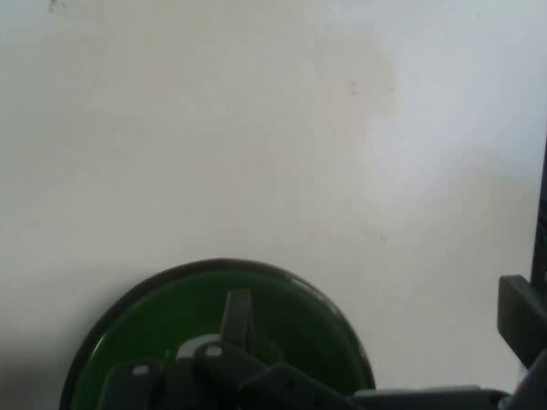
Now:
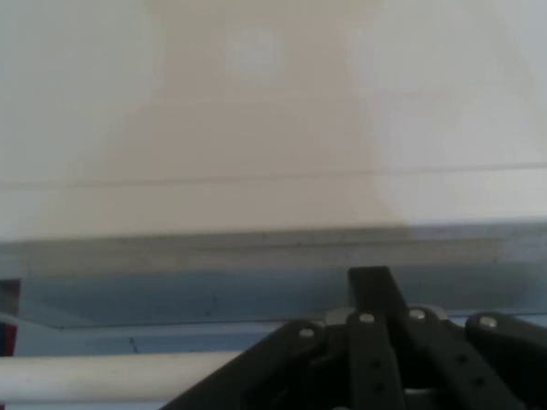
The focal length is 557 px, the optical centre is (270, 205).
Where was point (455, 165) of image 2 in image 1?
out of view
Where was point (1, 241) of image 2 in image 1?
out of view
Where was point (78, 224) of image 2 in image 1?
out of view
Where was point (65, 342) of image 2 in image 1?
out of view
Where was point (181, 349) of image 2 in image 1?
out of view
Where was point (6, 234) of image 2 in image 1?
out of view
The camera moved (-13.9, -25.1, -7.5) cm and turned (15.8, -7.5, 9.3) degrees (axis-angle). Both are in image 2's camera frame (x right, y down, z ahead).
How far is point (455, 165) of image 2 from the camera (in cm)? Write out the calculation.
In image 1: out of view, so can't triangulate
Depth ≈ 20.1 cm
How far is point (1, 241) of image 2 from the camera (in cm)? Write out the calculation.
In image 1: out of view, so can't triangulate
Depth ≈ 20.4 cm
